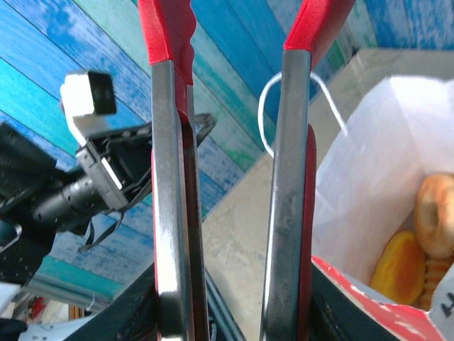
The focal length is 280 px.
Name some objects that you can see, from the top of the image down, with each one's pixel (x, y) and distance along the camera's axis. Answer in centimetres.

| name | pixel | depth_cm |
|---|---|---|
| white paper bag | [401, 133] | 32.8 |
| yellow bread roll | [399, 274] | 36.5 |

